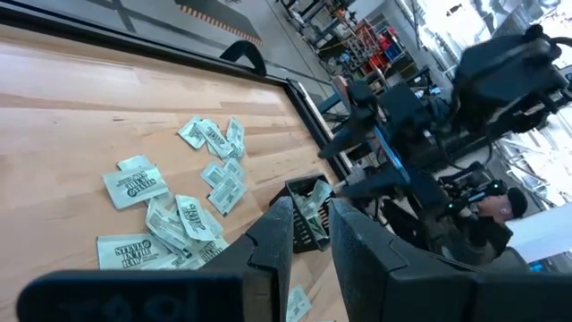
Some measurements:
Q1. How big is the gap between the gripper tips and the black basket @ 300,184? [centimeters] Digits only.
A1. 37.5

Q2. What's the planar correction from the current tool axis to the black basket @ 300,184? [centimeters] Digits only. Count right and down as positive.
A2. [1.0, 14.4]

